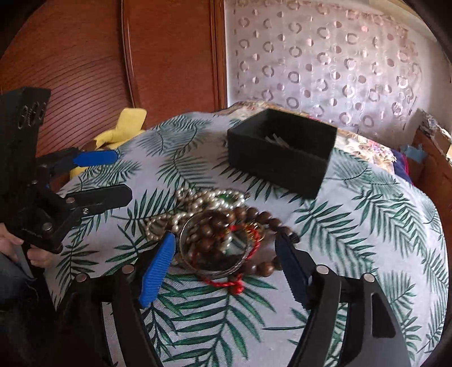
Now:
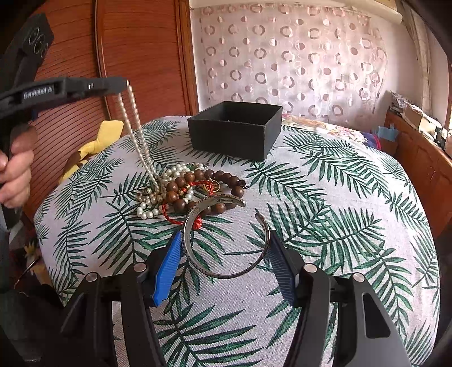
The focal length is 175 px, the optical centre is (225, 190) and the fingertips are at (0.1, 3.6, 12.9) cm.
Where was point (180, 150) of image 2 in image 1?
[213, 165]
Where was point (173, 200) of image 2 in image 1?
[206, 250]
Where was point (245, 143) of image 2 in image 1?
[300, 177]
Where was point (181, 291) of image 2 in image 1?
[211, 363]
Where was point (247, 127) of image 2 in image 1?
[306, 158]
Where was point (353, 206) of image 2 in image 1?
[395, 269]
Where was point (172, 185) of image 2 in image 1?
[206, 229]
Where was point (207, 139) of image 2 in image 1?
[250, 161]
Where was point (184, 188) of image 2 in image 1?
[221, 233]
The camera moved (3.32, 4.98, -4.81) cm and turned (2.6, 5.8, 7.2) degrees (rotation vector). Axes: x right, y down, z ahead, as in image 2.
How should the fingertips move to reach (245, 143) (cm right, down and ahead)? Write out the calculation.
Match in image 1: (300, 177)
Lens distortion: small
Without the rotation = (300, 177) rotated by (-2.6, -5.8, -7.2) degrees = (278, 177)
Parallax in y = 177 - 143 = 34 px
Pixels from centre = 177 - 190 = -13 px
Depth = (focal length · move down - pixels from centre · move ahead) / parallax = (175 · 4.98 - (-13) · (-4.81)) / 34 = (871.5 - 62.53) / 34 = 808.97 / 34 = 23.8 cm
Right of the camera ≈ 2.9 cm
Down from the camera ≈ -6.5 cm
From the fingertips = (right, down, depth) - fingertips = (2.9, -6.5, 23.8) - (0.1, 3.6, 12.9) = (2.8, -10.1, 10.9) cm
Between the fingers? no
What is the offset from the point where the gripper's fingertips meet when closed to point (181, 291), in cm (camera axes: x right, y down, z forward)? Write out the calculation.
Match in image 1: (211, 363)
Lens distortion: too large to triangulate
Depth by eye ≈ 12.0 cm
Right of the camera ≈ -3.5 cm
Down from the camera ≈ 8.1 cm
From the fingertips = (right, down, depth) - fingertips = (-3.5, 8.1, 12.0) - (0.1, 3.6, 12.9) = (-3.6, 4.5, -0.9) cm
Between the fingers? no
